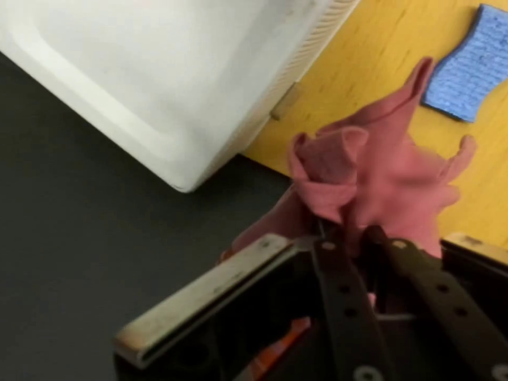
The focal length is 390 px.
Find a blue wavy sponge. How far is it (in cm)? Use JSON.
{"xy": [483, 63], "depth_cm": 41.9}
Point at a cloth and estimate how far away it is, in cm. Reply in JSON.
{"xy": [399, 180], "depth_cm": 16.1}
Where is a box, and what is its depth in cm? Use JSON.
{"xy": [150, 69], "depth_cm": 37.1}
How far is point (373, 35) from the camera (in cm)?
44.9
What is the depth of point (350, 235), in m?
0.150
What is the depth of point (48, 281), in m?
0.687
